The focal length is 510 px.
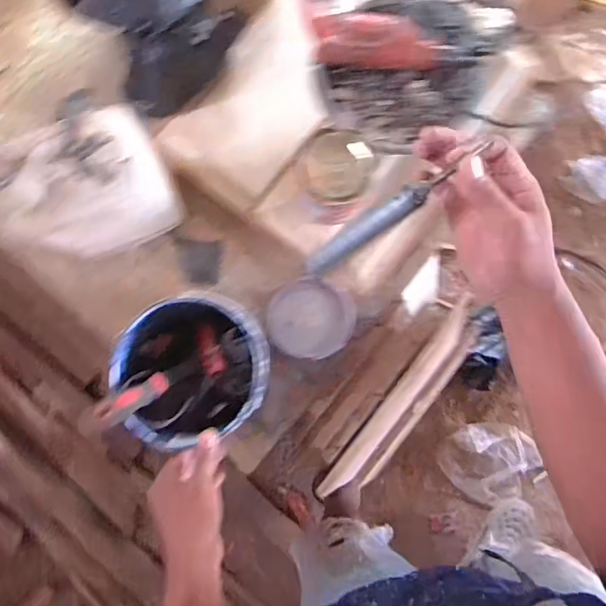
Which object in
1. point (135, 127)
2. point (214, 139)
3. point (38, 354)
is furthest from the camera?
point (38, 354)

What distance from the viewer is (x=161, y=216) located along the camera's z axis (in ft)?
2.279

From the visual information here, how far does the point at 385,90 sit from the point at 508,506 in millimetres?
1234

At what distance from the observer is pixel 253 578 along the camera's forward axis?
1551mm

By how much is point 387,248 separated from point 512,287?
1.190 feet

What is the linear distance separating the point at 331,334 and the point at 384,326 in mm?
177

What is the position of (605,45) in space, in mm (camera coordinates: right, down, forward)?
(1031, -881, 1659)

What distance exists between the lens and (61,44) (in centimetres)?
81.6

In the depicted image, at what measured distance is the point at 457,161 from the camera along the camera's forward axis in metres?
0.387

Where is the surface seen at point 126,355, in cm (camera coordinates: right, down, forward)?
(-21.9, 6.2, 64.0)

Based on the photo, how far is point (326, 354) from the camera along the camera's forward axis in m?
0.665

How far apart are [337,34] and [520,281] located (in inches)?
18.26

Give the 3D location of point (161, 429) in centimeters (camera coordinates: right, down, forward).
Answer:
(-17.0, 14.8, 63.3)

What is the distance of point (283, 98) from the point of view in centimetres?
82.6

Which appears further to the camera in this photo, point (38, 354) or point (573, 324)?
point (38, 354)

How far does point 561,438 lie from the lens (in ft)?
1.474

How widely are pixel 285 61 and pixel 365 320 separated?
0.458 m

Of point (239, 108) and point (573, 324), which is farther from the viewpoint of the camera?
point (239, 108)

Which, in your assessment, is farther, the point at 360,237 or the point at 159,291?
the point at 159,291

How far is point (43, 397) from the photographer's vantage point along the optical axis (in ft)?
4.891

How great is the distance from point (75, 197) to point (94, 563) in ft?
4.125

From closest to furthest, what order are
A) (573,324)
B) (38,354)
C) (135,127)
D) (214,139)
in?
(573,324) < (135,127) < (214,139) < (38,354)

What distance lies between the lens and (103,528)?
1494mm
